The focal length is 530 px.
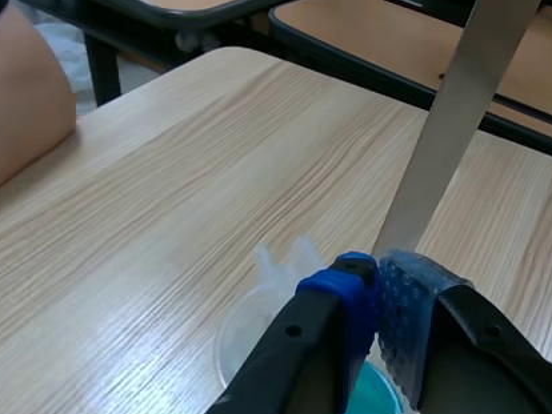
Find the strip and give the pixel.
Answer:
[479, 71]

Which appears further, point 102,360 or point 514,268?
point 514,268

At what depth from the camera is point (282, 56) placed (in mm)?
723

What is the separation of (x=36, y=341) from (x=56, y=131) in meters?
0.202

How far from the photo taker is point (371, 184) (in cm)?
45.3

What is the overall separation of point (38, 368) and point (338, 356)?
257 millimetres

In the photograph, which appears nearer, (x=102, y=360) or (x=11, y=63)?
(x=102, y=360)

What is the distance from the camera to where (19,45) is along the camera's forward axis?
1.394 feet

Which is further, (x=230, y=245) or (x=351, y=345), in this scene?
(x=230, y=245)

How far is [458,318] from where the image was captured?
0.087 metres

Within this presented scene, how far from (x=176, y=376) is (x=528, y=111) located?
47.7 cm

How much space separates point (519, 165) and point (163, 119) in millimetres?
342

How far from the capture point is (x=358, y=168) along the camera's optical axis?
47.0cm

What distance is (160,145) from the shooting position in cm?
47.9

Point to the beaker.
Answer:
(250, 340)

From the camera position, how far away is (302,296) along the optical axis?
10.1 cm

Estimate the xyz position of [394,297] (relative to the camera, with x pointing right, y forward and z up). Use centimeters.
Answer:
(2.5, 10.8, -1.9)

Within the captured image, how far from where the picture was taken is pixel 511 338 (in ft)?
0.266

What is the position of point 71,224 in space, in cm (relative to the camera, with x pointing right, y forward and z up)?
(-14.6, 39.5, -1.3)
